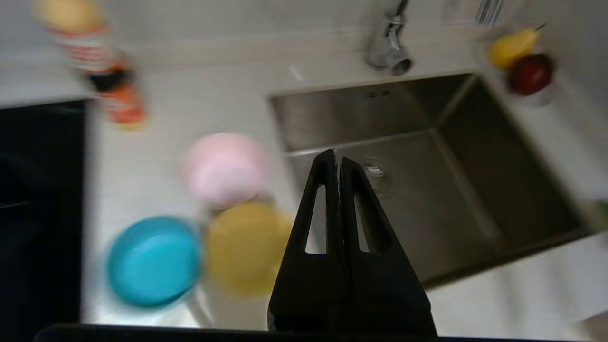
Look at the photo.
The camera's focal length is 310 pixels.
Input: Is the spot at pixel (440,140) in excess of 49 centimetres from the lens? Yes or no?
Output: yes
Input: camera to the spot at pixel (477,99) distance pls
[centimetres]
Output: The camera is 73.3 centimetres from the spot at pixel (477,99).
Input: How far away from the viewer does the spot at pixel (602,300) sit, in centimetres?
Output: Somewhere near 46.2 centimetres.
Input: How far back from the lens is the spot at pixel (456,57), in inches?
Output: About 29.1 inches.
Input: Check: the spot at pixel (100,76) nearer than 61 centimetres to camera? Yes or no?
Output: yes
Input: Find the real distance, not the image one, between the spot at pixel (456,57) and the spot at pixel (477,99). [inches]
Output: roughly 4.5 inches
